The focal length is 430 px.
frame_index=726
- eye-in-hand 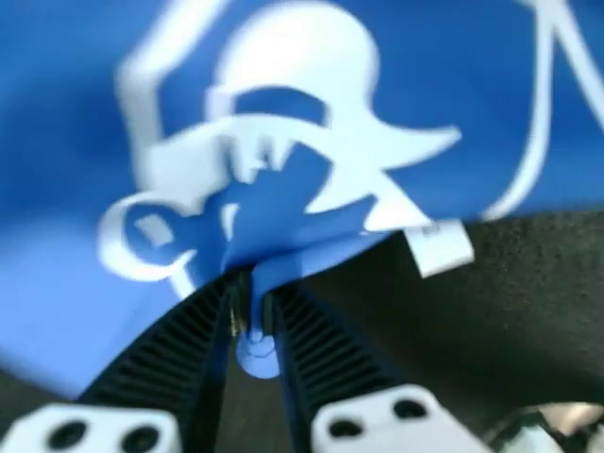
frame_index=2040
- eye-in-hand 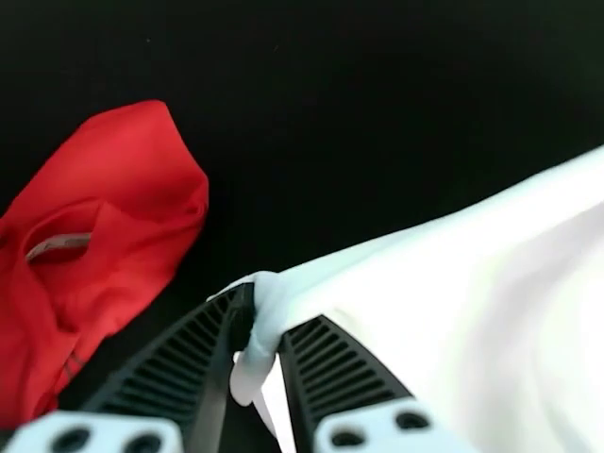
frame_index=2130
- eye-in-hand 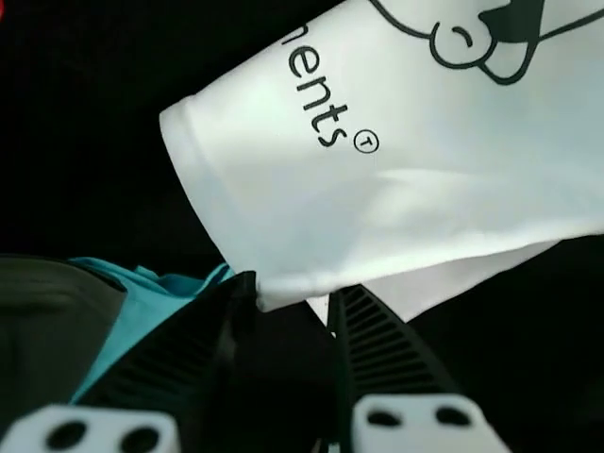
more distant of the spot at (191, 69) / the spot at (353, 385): The spot at (191, 69).
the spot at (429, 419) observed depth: 7.2 cm.
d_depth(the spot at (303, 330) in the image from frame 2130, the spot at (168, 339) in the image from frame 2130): 13.6 cm.
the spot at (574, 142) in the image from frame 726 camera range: 13.0 cm.
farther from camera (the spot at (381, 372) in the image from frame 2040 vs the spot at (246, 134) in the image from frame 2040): The spot at (246, 134) in the image from frame 2040.
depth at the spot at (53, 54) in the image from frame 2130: 21.3 cm.
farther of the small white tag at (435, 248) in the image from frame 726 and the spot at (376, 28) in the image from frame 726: The small white tag at (435, 248) in the image from frame 726.
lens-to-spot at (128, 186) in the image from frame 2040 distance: 25.2 cm.
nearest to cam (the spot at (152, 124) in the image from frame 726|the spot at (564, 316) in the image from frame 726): The spot at (152, 124) in the image from frame 726.
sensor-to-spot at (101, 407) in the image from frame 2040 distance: 7.9 cm.
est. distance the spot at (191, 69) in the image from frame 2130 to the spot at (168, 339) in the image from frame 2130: 14.9 cm.
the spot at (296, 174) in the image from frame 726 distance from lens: 13.5 cm.
